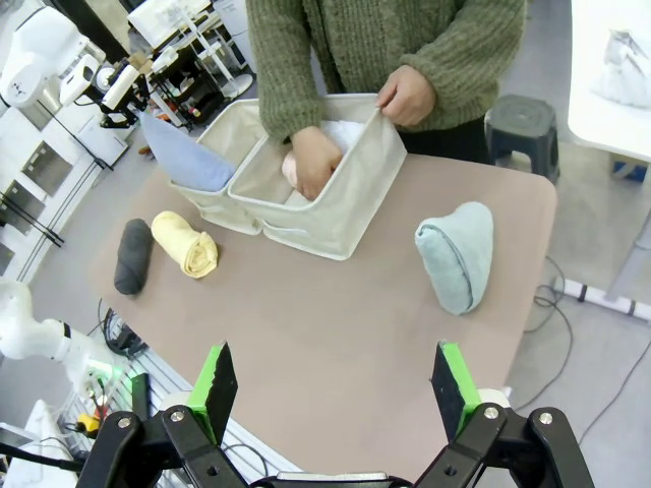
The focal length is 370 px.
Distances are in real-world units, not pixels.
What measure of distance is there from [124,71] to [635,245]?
4.329 ft

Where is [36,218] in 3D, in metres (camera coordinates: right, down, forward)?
(-3.298, -0.405, 3.261)

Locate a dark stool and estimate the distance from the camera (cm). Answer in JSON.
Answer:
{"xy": [524, 122], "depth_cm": 125.4}

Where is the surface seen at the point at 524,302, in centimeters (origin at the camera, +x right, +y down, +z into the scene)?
(28.6, 7.1, 48.0)

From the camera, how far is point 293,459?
19.51 inches

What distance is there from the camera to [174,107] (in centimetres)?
302.9

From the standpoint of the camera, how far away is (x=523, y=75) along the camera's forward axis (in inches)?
76.19

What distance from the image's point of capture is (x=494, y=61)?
51.2 cm

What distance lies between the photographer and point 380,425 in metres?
0.476

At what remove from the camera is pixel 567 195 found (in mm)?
1464

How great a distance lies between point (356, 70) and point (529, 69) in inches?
77.76

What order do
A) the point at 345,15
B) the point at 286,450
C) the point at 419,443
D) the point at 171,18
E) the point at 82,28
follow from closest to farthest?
1. the point at 419,443
2. the point at 286,450
3. the point at 345,15
4. the point at 171,18
5. the point at 82,28

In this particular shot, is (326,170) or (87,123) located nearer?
(326,170)

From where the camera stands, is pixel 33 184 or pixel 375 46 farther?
pixel 33 184

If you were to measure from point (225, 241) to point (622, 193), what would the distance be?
1724mm

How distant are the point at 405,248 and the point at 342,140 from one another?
25.1 centimetres

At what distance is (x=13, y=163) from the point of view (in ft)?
9.423

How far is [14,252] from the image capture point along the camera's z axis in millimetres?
3119
